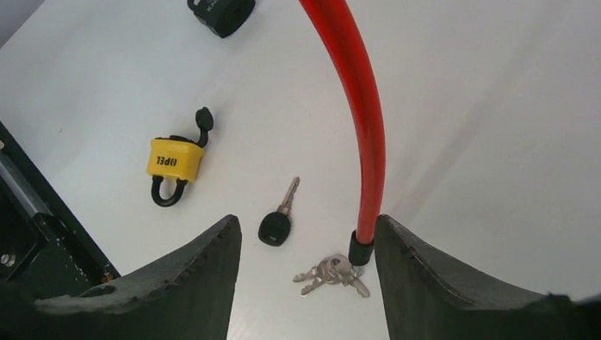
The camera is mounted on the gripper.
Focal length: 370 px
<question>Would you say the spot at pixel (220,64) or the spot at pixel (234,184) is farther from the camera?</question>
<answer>The spot at pixel (220,64)</answer>
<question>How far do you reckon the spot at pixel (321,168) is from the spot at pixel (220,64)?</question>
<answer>17.3 centimeters</answer>
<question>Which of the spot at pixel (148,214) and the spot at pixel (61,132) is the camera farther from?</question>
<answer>The spot at pixel (61,132)</answer>
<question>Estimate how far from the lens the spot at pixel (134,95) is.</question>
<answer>43.1 centimeters</answer>
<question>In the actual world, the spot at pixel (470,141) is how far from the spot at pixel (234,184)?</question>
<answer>20.7 centimeters</answer>
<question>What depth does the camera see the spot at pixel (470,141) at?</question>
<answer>29.3 centimeters</answer>
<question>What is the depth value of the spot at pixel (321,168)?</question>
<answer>32.4 centimeters</answer>
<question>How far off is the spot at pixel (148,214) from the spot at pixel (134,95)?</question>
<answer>15.1 centimeters</answer>
